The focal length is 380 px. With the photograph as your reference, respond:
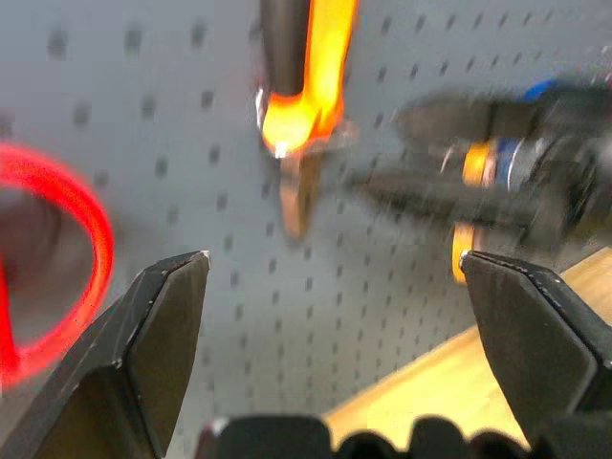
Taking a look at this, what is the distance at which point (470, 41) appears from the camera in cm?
22.2

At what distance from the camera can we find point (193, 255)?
0.323ft

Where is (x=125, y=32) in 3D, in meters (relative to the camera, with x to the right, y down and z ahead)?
(-0.063, -0.070, 0.130)

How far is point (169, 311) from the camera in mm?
77

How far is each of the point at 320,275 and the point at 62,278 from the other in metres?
0.146

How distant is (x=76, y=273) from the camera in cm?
16.0

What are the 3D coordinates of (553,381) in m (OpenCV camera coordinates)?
(0.047, 0.029, 0.071)

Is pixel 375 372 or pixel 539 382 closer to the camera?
pixel 539 382

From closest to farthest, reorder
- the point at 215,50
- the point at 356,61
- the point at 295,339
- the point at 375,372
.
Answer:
1. the point at 215,50
2. the point at 356,61
3. the point at 295,339
4. the point at 375,372

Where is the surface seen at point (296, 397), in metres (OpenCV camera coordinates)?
(-0.008, 0.135, 0.304)

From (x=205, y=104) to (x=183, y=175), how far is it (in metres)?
0.033

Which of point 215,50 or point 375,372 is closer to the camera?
point 215,50

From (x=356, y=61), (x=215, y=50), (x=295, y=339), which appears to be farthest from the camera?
(x=295, y=339)

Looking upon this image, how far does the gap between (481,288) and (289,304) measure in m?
0.162

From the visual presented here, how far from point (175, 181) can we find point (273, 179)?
51 mm

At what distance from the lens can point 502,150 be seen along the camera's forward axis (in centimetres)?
17.0

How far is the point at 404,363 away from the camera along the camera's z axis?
371 millimetres

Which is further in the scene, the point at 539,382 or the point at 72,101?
the point at 72,101

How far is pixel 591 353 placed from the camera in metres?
0.063

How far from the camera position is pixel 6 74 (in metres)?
0.117

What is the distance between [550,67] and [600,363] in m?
0.292

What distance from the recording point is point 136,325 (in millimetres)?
67

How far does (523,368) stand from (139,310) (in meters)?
0.080
